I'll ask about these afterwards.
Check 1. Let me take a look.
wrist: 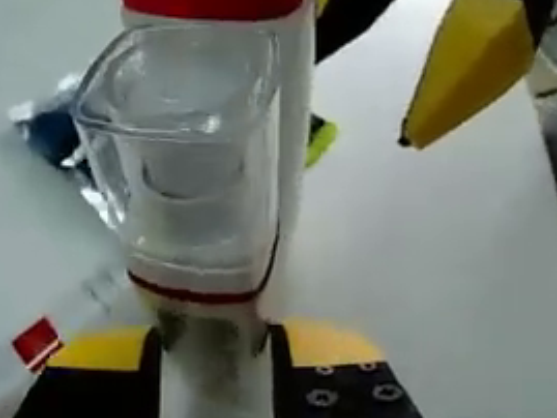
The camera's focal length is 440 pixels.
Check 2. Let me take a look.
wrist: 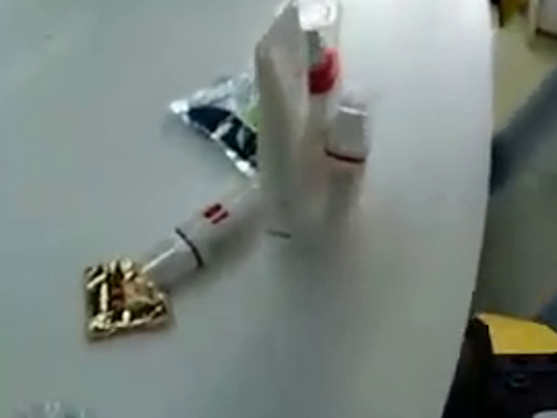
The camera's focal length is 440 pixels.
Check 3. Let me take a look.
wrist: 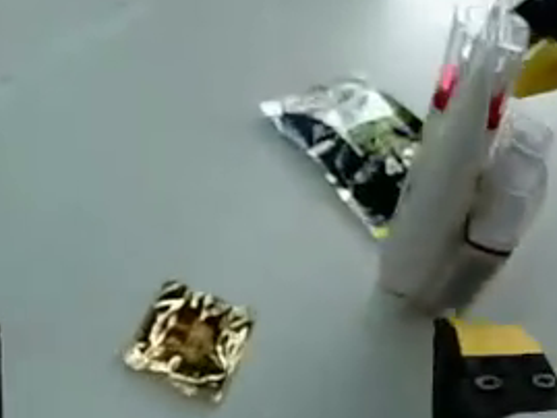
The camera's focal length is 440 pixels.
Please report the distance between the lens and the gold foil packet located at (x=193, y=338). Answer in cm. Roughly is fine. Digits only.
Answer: 25
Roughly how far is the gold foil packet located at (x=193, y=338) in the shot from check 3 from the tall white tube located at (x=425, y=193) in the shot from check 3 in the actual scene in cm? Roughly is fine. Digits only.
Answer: 15
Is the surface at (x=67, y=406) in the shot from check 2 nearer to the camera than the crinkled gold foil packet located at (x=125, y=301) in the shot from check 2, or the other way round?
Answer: surface at (x=67, y=406) in the shot from check 2
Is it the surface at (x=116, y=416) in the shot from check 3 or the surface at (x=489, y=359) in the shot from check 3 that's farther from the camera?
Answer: surface at (x=116, y=416) in the shot from check 3
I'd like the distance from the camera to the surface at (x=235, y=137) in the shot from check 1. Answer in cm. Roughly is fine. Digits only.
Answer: 7
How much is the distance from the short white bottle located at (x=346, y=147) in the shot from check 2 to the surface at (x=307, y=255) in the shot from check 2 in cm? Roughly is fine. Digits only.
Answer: 10
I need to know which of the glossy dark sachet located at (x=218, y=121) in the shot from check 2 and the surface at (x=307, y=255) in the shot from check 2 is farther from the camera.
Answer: glossy dark sachet located at (x=218, y=121) in the shot from check 2
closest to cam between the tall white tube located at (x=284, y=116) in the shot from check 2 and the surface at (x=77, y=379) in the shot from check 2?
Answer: tall white tube located at (x=284, y=116) in the shot from check 2
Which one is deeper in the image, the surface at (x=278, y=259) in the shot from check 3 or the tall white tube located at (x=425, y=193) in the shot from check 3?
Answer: surface at (x=278, y=259) in the shot from check 3
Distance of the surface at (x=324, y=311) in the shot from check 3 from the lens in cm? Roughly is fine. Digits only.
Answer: 27
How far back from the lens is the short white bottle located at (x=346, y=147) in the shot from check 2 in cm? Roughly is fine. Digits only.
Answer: 27
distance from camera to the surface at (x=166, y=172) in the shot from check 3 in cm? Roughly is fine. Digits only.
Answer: 33
